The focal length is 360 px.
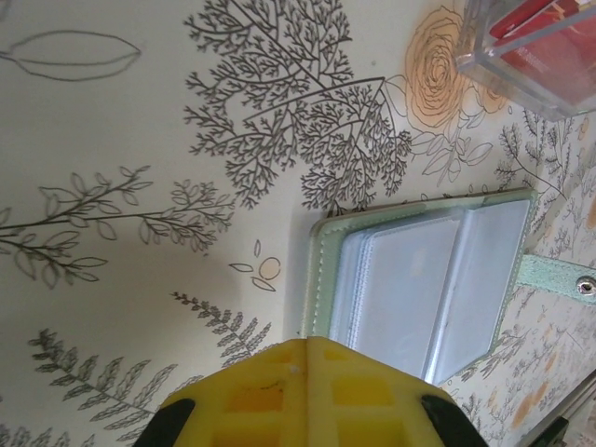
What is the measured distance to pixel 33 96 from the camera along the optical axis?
0.063 m

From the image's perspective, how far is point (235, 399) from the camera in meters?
0.070

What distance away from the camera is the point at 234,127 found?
0.288 ft

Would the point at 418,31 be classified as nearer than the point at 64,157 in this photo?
No

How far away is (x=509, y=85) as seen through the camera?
152mm

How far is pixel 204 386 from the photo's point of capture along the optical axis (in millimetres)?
68

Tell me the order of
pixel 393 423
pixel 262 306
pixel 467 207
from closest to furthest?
pixel 393 423 → pixel 262 306 → pixel 467 207

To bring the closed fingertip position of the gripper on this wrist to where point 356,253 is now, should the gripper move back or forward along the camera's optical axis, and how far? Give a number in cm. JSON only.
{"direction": "forward", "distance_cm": 1.9}

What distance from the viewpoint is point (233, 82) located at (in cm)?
8.4

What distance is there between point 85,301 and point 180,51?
5.8 cm

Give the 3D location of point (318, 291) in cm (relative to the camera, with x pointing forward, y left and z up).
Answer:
(11.5, -0.5, -2.1)

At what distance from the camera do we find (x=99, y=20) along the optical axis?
0.216 ft

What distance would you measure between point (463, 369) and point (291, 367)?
17.0 centimetres

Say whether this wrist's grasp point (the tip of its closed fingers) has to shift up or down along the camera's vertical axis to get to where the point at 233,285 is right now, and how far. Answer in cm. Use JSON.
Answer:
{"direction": "up", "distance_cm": 1.7}

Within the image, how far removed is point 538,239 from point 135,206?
0.811 feet

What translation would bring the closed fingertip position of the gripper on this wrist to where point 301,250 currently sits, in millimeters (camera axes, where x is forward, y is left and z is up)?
(19, 2, 26)

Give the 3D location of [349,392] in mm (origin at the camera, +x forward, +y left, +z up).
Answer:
(72, -10, -34)

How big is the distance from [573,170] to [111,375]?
11.02 inches

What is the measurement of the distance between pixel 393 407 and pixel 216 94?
73 mm

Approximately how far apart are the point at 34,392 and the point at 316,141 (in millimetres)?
90

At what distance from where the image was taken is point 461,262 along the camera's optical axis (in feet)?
0.526

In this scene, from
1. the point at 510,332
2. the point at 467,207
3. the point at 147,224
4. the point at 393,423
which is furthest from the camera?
the point at 510,332

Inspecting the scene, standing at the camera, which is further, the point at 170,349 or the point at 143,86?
the point at 170,349

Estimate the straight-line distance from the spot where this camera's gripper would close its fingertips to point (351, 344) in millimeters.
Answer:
36

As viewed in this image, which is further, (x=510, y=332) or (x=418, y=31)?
(x=510, y=332)

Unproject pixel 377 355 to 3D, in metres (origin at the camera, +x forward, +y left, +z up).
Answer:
(0.138, -0.029, -0.050)

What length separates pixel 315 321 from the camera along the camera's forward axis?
0.391 ft
